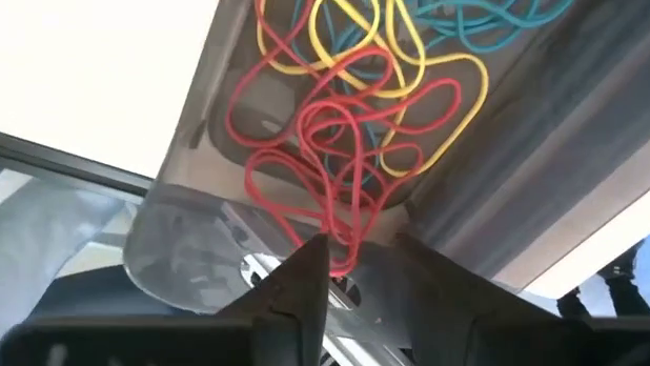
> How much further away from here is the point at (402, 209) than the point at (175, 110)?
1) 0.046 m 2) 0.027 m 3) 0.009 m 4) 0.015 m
1
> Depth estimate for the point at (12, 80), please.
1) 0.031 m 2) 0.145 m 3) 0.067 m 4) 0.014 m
2
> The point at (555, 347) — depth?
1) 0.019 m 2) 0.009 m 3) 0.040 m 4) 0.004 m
3
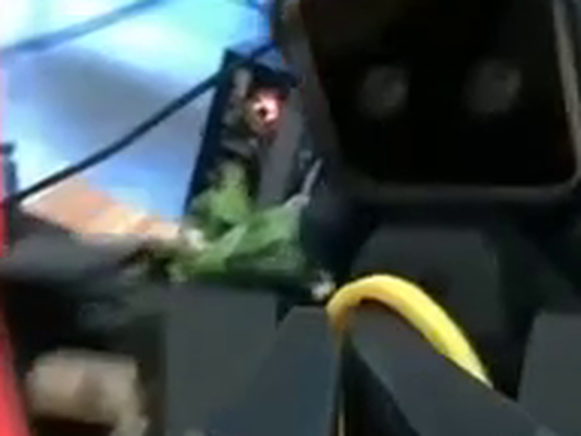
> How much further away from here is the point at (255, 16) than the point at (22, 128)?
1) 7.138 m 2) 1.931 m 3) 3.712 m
2
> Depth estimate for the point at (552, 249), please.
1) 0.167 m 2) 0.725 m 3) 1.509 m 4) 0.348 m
1
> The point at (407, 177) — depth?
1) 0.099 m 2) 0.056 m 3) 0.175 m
3
